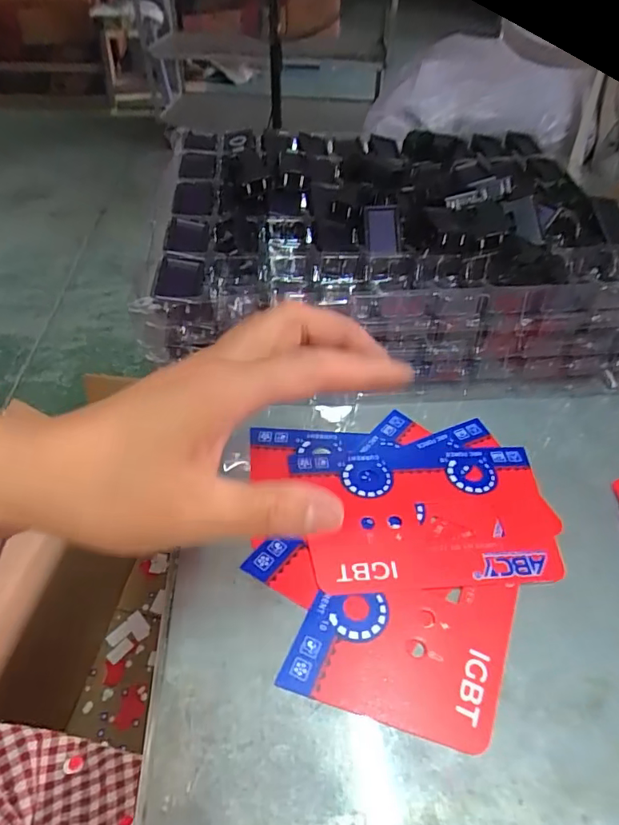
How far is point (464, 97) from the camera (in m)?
0.451
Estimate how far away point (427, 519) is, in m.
0.274
